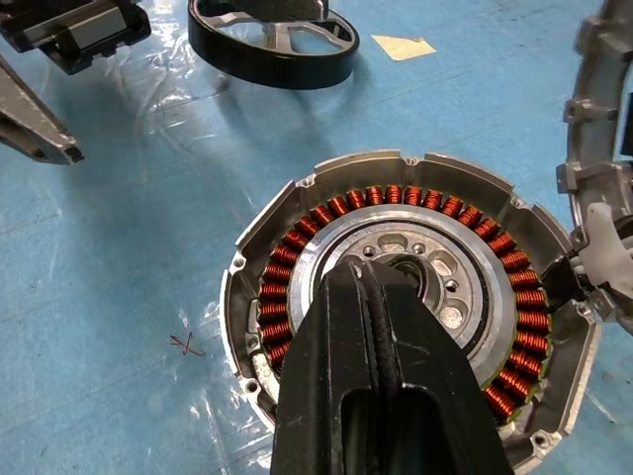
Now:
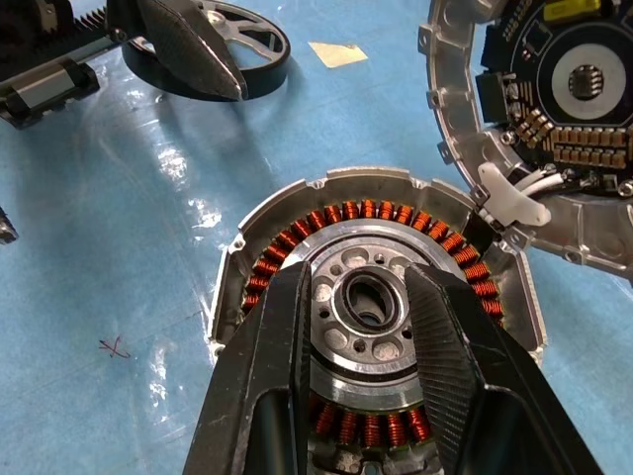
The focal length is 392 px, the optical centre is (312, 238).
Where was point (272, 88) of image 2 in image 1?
[341, 78]
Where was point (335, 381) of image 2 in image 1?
hidden
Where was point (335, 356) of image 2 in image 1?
hidden
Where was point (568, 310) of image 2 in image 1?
out of view
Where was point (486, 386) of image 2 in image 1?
on the gripper
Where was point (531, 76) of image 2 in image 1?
out of view
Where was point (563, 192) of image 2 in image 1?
out of view
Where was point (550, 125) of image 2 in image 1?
out of view
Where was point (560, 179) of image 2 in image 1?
out of view
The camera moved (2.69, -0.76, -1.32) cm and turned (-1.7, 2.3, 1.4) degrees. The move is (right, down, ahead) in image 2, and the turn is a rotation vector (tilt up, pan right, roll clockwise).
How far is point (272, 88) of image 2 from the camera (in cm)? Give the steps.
Match in image 1: (341, 78)
Lens distortion: small
With the camera's turn undone = (341, 78) rotated by (1.7, -2.3, -1.4) degrees = (321, 64)
Shift in x = 321 − 272 = 49 px
Pixels from centre = 321 − 312 = 9 px
Depth = (focal length × move right − pixels from centre × move ahead) / shift = (392 × 2.69 − 9 × (-1.32)) / 49 = (1054.48 − (-11.88)) / 49 = 1066.36 / 49 = 21.8 cm
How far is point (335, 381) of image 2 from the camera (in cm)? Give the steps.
Match in image 1: hidden, so can't triangulate
Depth by eye ≈ 9.7 cm
